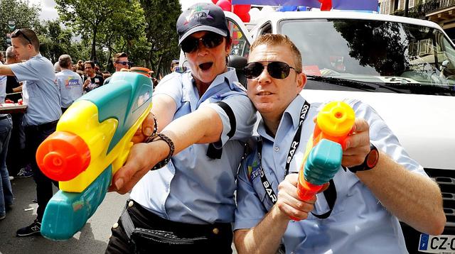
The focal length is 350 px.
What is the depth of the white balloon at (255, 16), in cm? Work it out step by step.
Edges: (254, 7), (254, 22)
True size ~ 31.9 cm
Apparent size = 22 - 7 = 15 px
Distance = focal length * true size / apparent size = 350 * 31.9 / 15 = 744.3 cm
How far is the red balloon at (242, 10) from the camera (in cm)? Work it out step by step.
Edges: (233, 10), (249, 10)
True size ~ 31.8 cm
Apparent size = 249 - 233 = 16 px
Distance = focal length * true size / apparent size = 350 * 31.8 / 16 = 695.6 cm
